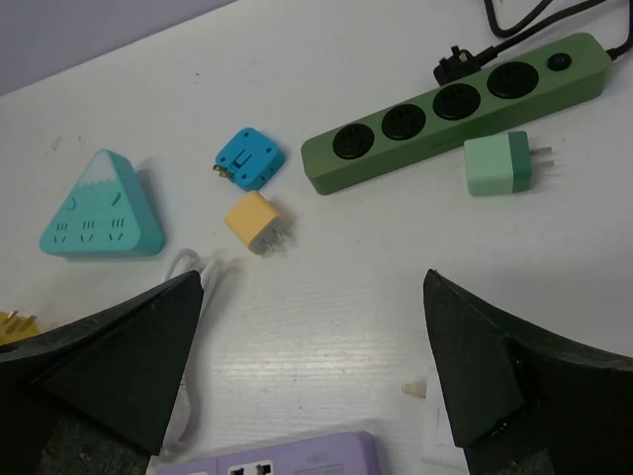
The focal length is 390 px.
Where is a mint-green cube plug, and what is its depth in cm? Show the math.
Location: (499, 164)
Endpoints: (495, 135), (501, 194)
Size in the image = sqrt((501 - 495)^2 + (194 - 135)^2) = 59 px
Physical size: about 4.5 cm
Depth = focal length * physical size / size in the image = 390 * 4.5 / 59 = 29.7 cm
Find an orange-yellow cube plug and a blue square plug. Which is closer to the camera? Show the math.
Orange-yellow cube plug: at (257, 223), depth: about 33.8 cm
Blue square plug: at (246, 158), depth: about 39.2 cm
Compare the depths: 33.8 < 39.2
Answer: orange-yellow cube plug
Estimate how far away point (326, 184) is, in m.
0.345
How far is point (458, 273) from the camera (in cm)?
28.8
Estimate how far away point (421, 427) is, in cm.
25.4
